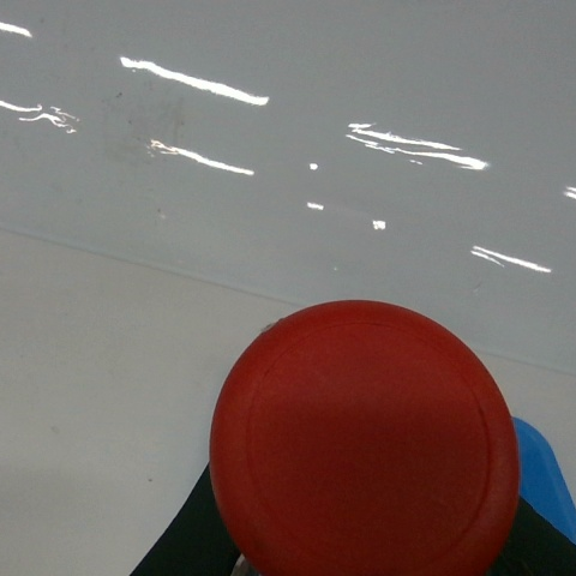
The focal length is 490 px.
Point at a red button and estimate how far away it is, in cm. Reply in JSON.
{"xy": [365, 453], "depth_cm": 6.3}
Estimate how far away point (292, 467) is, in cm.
5.9
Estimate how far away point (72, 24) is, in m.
0.457
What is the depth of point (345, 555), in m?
0.061
